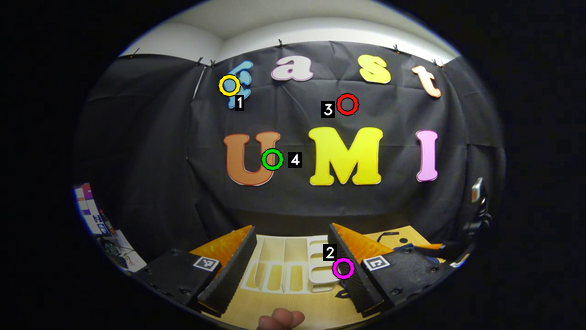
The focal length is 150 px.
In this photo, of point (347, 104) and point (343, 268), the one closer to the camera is point (343, 268).
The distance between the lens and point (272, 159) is 66 cm.
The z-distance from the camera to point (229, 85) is 66 cm.
